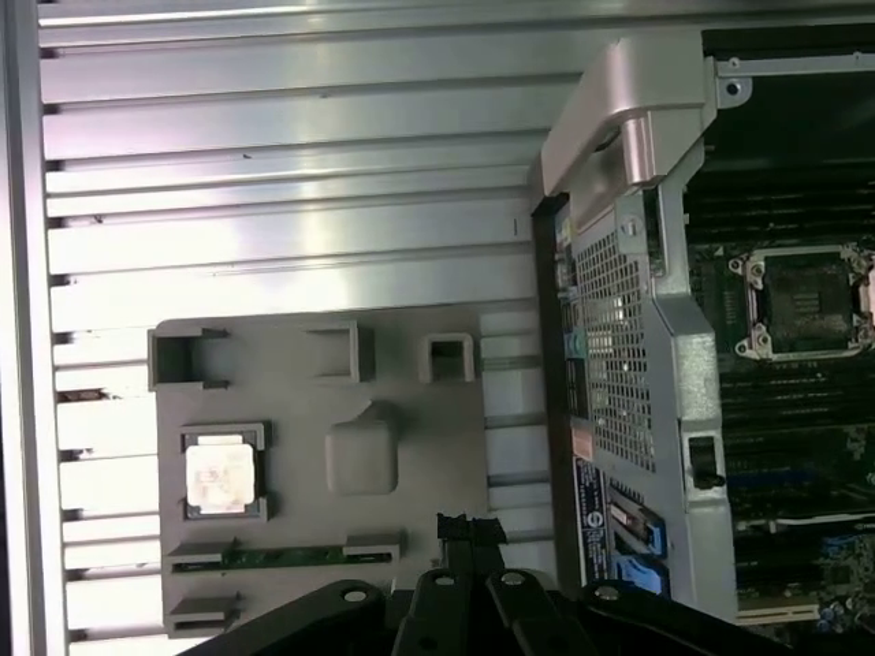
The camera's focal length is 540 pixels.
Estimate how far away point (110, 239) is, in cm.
36.7
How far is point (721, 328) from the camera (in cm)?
35.9
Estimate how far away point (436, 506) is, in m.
0.362
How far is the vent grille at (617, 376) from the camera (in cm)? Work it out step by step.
Actual size ≈ 10.9 cm
Edge pixels: (606, 237), (624, 458)
Apparent size = √((624 − 606)² + (458 − 237)²) = 222 px
Distance from the camera = focal length × actual size ÷ apparent size = 540 × 10.9 ÷ 222 = 26.5 cm
